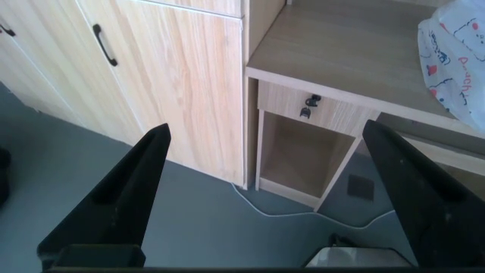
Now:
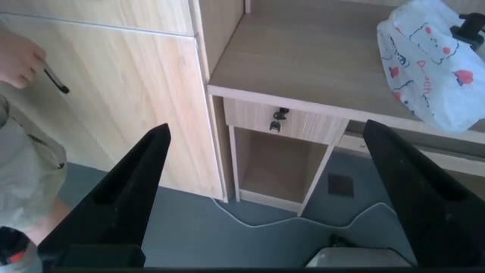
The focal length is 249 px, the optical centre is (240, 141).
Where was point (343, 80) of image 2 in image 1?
[378, 74]
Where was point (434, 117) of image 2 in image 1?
[471, 114]
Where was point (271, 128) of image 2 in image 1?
[301, 115]
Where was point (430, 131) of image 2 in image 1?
[464, 131]
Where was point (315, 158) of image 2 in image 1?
[339, 152]
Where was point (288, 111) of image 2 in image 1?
[320, 98]
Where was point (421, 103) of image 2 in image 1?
[458, 101]
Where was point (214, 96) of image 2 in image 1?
[250, 78]
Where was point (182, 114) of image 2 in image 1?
[217, 94]
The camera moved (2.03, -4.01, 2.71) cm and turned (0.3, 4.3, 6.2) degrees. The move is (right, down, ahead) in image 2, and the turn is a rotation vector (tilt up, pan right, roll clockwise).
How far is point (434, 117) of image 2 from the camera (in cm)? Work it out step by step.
Same point in image 1: (471, 114)
Lens distortion: small
Corrected for the turn = (471, 114) rotated by (-0.3, -4.3, -6.2) degrees = (434, 95)
Parallax in y = 95 - 117 = -22 px
Pixels from centre = 95 - 141 = -46 px
Depth = (focal length * move down - pixels from centre * move ahead) / parallax = (249 * (-4.01) - (-46) * 2.71) / (-22) = (-998.49 - (-124.66)) / (-22) = -873.83 / (-22) = 39.7 cm
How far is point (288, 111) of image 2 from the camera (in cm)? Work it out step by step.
Same point in image 1: (320, 98)
Lens distortion: small
Corrected for the turn = (320, 98) rotated by (-0.3, -4.3, -6.2) degrees = (295, 93)
Parallax in y = 93 - 111 = -18 px
Pixels from centre = 93 - 141 = -48 px
Depth = (focal length * move down - pixels from centre * move ahead) / parallax = (249 * (-4.01) - (-48) * 2.71) / (-18) = (-998.49 - (-130.08)) / (-18) = -868.41 / (-18) = 48.2 cm
